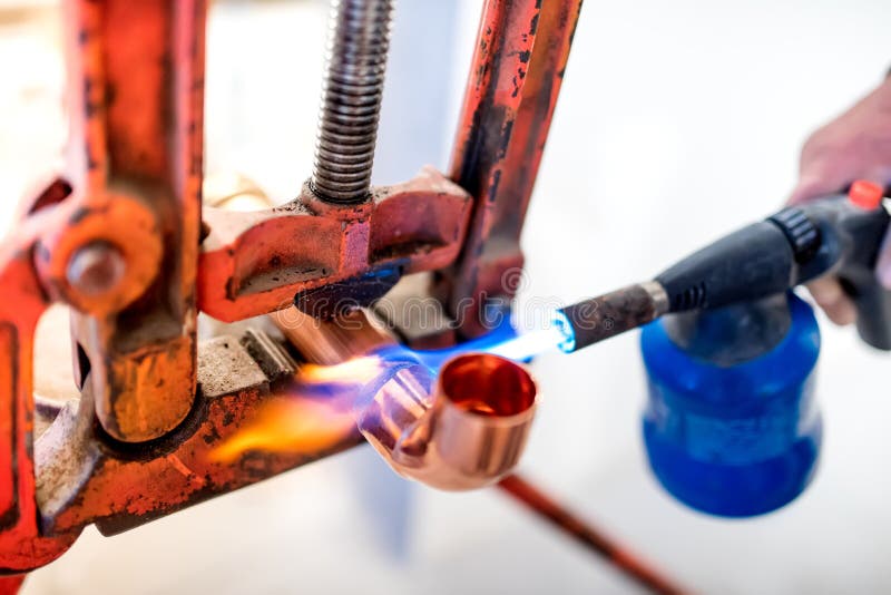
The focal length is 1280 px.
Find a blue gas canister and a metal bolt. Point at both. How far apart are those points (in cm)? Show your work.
Blue gas canister: pixel (734, 403), depth ≈ 54.7 cm
Metal bolt: pixel (96, 269), depth ≈ 37.1 cm
Offset in the image plane ≈ 23.0 cm
Depth offset = 54.7 − 37.1 = 17.6 cm
Distance = √(offset in the image plane² + depth offset²) = √(23.0² + 17.6²) = 29.0 cm
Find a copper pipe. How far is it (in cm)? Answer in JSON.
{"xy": [427, 406], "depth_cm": 42.5}
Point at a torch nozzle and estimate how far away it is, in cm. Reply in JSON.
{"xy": [609, 314], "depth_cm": 46.2}
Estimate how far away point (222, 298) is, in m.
0.418
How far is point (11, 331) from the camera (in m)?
0.385
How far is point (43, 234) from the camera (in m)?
0.371
